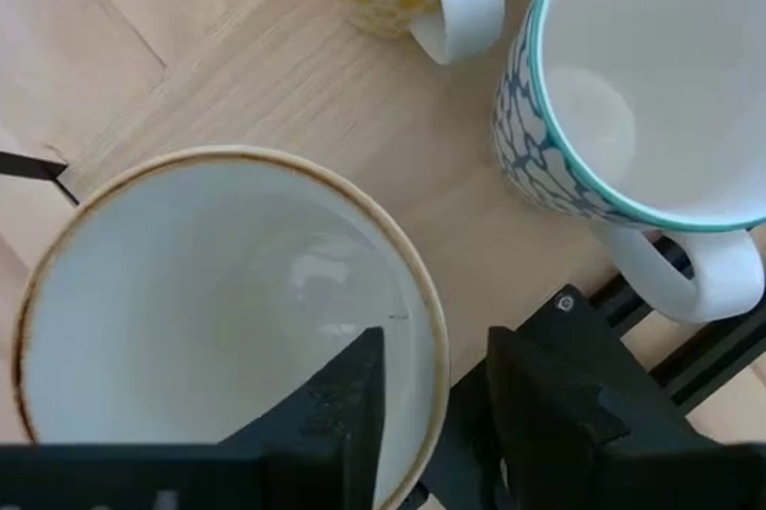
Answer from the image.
[request] On which side of the blue-and-white patterned mug @ (618, 100), left or right as the camera sees it, should a brace go so it doesn't tip when the gripper pulls it sideways?
[A] left
[B] right
[reply] A
[request] Would a block dropped immediately to the image-left of the blue-and-white patterned mug @ (618, 100) crowd the space between the blue-and-white patterned mug @ (618, 100) and the yellow-patterned mug @ (456, 26)?
[A] yes
[B] no
[reply] A
